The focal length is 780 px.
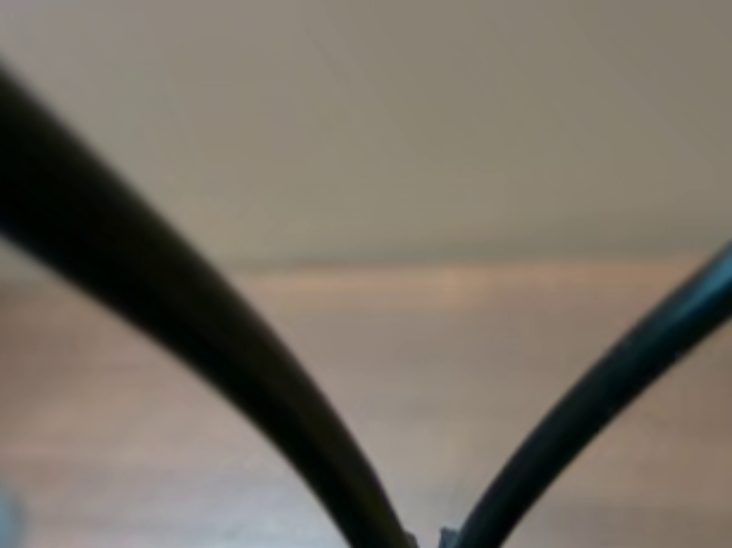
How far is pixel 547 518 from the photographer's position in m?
0.386

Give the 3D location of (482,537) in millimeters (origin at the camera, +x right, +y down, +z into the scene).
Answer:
(12, 27, 78)

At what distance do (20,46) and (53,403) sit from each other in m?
0.284

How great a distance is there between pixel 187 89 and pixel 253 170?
3.00 inches

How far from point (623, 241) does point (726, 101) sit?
0.122 metres

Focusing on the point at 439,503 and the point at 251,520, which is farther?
the point at 251,520

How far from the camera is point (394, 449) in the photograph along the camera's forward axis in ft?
1.528

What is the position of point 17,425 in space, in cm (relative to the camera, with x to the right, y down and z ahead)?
(-28.1, 12.4, 65.5)

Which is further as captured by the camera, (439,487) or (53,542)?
(53,542)

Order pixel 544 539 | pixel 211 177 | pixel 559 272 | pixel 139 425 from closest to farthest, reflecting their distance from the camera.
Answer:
1. pixel 544 539
2. pixel 559 272
3. pixel 139 425
4. pixel 211 177

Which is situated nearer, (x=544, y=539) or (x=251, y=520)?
(x=544, y=539)

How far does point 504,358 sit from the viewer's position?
19.08 inches

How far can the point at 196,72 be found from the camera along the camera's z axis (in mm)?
564

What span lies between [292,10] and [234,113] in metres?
0.106

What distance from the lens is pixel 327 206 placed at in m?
0.601

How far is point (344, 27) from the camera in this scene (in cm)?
48.7

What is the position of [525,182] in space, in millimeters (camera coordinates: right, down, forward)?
(107, -61, 507)

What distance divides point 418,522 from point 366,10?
301mm

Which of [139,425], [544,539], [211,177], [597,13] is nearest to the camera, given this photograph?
[544,539]

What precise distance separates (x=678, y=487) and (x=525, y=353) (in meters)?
0.136

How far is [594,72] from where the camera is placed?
434 mm

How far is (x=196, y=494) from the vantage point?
0.506 meters

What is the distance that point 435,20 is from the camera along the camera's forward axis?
456 millimetres
